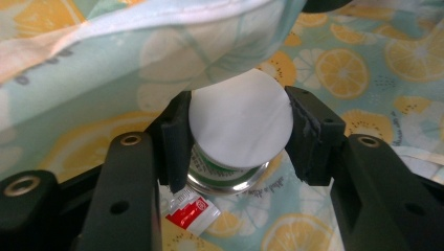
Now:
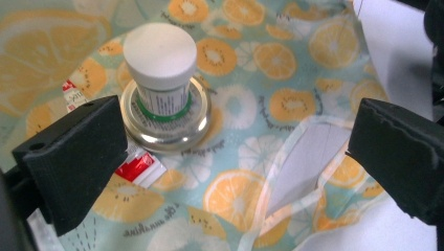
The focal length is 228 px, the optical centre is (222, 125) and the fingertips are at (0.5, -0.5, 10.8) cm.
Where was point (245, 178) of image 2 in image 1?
[307, 224]
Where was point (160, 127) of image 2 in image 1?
[218, 173]
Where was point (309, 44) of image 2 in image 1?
[386, 50]
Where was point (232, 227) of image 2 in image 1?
out of view
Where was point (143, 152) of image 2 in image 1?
[197, 196]
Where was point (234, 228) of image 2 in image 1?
out of view
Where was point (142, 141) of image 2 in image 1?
[195, 184]
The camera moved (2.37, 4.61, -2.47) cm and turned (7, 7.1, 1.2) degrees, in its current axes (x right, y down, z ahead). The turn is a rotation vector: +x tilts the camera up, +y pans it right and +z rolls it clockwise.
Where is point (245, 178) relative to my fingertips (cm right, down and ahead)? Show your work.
In image 1: (307, 224)
Lens distortion: small
With the camera's turn undone = (307, 224) rotated by (-7, -7.1, -1.2) degrees = (283, 253)
Disparity in y = 253 - 178 = 75 px
Pixels from centre = 253 - 125 = 128 px
Depth = (focal length * move down - pixels from centre * move ahead) / disparity = (228 * 4.61 - 128 * (-2.47)) / 75 = (1051.08 - (-316.16)) / 75 = 1367.24 / 75 = 18.2 cm
Right of the camera = (x - centre x) * depth / focal length = (245 - 222) * 18.2 / 228 = 1.8 cm
Down from the camera = (y - centre y) * depth / focal length = (178 - 125) * 18.2 / 228 = 4.2 cm
From the fingertips = (right, down, depth) - fingertips = (1.8, 4.2, 18.2) - (0.5, -0.5, 10.8) = (1.3, 4.7, 7.4) cm
Between the fingers? no
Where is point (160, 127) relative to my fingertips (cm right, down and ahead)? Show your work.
In image 1: (218, 173)
Lens distortion: small
With the camera's turn undone = (218, 173) rotated by (-7, -7.1, -1.2) degrees = (190, 204)
Disparity in y = 204 - 127 = 77 px
Pixels from centre = 204 - 125 = 79 px
Depth = (focal length * move down - pixels from centre * move ahead) / disparity = (228 * 4.61 - 79 * (-2.47)) / 77 = (1051.08 - (-195.13)) / 77 = 1246.21 / 77 = 16.2 cm
Right of the camera = (x - centre x) * depth / focal length = (160 - 222) * 16.2 / 228 = -4.4 cm
Down from the camera = (y - centre y) * depth / focal length = (127 - 125) * 16.2 / 228 = 0.1 cm
From the fingertips = (right, down, depth) - fingertips = (-4.4, 0.1, 16.2) - (0.5, -0.5, 10.8) = (-4.9, 0.6, 5.4) cm
Between the fingers? no
